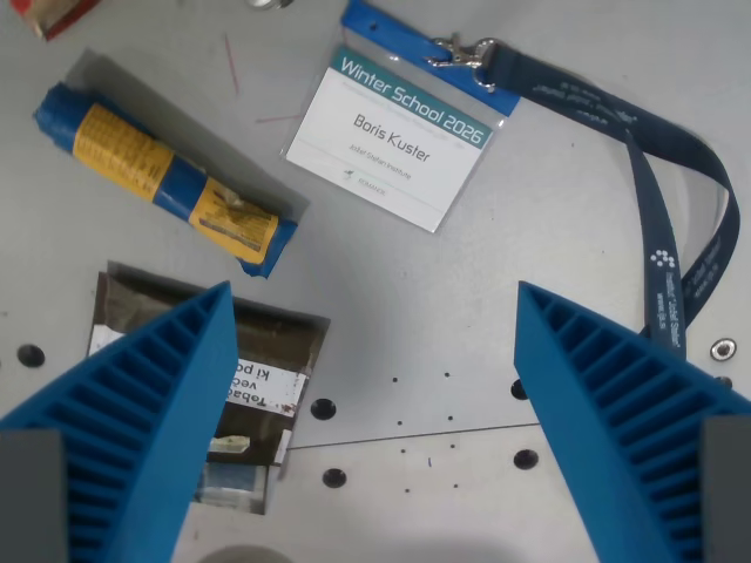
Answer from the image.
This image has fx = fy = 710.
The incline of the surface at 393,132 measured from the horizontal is 0 deg.
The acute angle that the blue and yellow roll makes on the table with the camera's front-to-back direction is 53 deg.
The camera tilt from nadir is 24 deg.
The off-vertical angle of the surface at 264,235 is 58 deg.
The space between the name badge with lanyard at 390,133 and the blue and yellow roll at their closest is 0.03m.
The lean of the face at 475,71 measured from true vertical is 80 deg.
